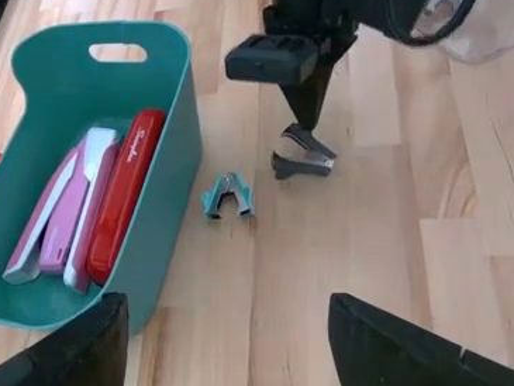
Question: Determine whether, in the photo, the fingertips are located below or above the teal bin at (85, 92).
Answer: below

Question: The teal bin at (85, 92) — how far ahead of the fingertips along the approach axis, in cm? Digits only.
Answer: 39.9

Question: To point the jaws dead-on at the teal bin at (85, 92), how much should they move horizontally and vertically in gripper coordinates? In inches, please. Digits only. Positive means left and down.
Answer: (4.8, -1.4)

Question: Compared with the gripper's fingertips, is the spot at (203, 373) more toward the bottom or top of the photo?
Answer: bottom

